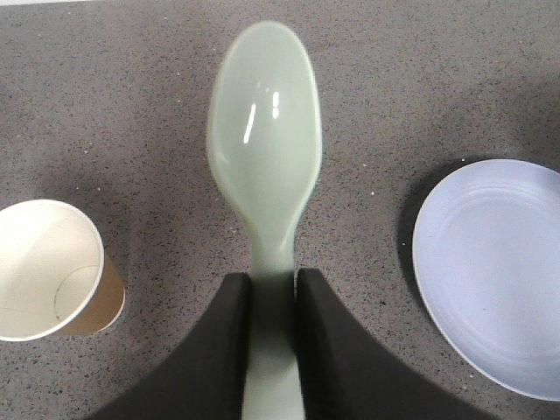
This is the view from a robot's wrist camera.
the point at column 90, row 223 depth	11.2 inches.
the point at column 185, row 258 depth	16.2 inches.
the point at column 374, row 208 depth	17.4 inches.
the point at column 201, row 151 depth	18.0 inches.
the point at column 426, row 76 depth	20.4 inches.
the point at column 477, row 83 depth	20.4 inches.
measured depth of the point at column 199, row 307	15.5 inches.
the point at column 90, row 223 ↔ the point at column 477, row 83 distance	18.0 inches.
